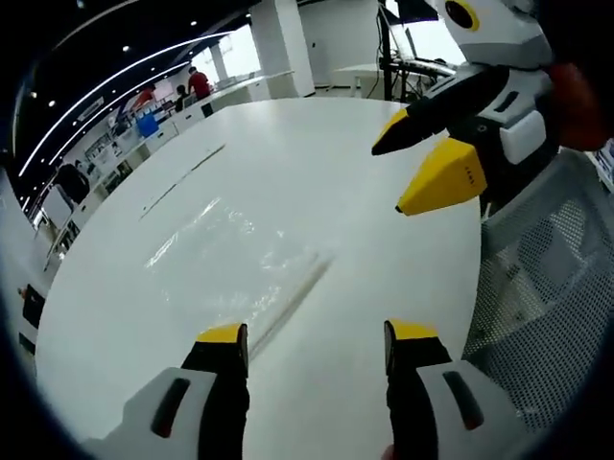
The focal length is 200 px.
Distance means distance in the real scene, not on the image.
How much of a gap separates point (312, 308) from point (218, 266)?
12.5 centimetres

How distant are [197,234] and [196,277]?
0.077 metres

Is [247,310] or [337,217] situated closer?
[247,310]

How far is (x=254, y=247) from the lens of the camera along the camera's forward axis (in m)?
0.234

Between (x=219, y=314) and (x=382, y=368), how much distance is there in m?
0.165

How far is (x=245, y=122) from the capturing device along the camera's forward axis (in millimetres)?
601

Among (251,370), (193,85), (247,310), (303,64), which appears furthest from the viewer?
(303,64)

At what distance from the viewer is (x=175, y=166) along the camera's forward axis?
489mm

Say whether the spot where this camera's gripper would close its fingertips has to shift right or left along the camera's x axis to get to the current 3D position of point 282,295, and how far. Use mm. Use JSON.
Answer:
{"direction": "left", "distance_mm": 26}

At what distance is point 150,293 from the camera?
209 mm

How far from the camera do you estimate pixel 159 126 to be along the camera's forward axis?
1573mm

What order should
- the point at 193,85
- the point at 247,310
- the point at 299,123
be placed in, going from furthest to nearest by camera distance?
1. the point at 193,85
2. the point at 299,123
3. the point at 247,310

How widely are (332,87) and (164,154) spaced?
14.259 ft

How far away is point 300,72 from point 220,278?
14.195ft

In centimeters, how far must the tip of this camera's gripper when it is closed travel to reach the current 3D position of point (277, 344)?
6.7

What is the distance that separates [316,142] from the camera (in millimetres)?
388

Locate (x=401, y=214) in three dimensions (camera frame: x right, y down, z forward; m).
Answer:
(0.109, -0.019, 0.230)

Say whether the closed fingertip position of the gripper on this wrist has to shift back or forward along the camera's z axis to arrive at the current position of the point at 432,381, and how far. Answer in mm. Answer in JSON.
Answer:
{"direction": "back", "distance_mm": 78}

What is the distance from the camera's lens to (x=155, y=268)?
0.237 metres

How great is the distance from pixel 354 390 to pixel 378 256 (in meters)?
0.132

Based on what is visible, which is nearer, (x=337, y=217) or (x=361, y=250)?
(x=361, y=250)

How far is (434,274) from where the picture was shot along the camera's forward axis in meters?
0.172

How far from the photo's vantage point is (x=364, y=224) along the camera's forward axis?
229 millimetres

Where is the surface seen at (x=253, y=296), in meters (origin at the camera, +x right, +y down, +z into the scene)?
(-0.059, 0.068, 0.192)

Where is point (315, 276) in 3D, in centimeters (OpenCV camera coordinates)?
(0.3, 4.6, 19.7)

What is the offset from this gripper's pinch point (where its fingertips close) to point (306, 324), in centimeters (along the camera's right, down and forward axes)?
(-0.2, 3.4, 4.2)

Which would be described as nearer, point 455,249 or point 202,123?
point 455,249
